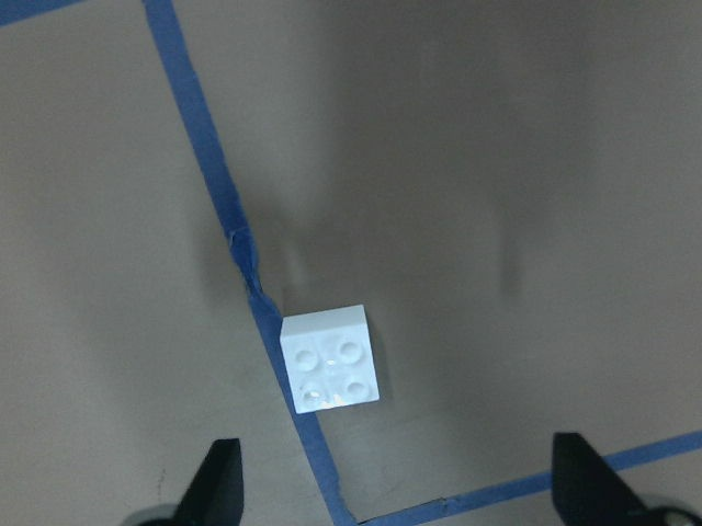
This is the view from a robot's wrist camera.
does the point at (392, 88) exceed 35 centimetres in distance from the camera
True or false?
False.
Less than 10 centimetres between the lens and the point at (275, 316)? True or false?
False.
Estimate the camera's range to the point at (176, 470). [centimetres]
21.9
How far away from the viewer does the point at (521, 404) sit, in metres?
0.218
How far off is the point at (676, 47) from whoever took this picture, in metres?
0.181
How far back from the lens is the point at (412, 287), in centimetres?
20.1
